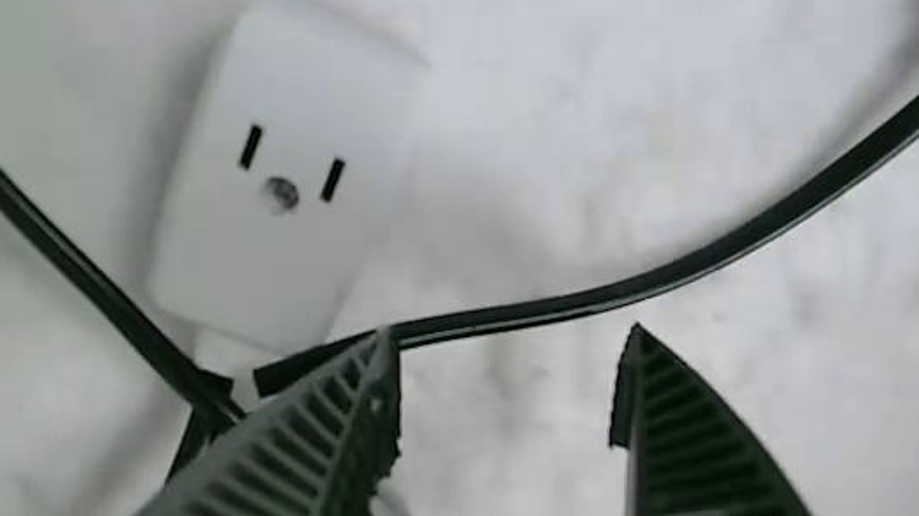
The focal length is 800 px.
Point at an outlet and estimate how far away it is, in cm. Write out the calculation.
Pixel: (283, 186)
Opposite edges: (226, 330), (347, 19)
Apparent size = sqrt((347 - 226)^2 + (330 - 19)^2) = 334 px
True size: about 4.8 cm
Distance from the camera = focal length * true size / apparent size = 800 * 4.8 / 334 = 11.5 cm
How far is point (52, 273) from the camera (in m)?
0.127
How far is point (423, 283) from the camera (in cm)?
13.0
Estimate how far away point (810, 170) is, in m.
0.127
